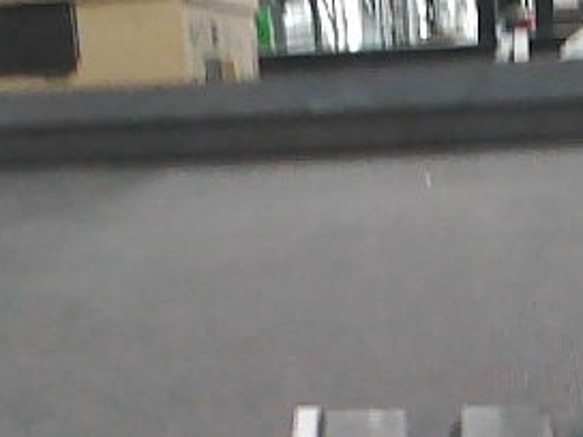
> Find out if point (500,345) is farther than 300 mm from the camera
yes
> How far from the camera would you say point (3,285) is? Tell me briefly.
From where the picture was taken, point (3,285) is about 768 mm away.
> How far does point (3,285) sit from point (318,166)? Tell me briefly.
Point (318,166) and point (3,285) sit about 325 mm from each other.
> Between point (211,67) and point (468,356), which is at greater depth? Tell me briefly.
Of point (211,67) and point (468,356), the more distant from the viewpoint is point (211,67).
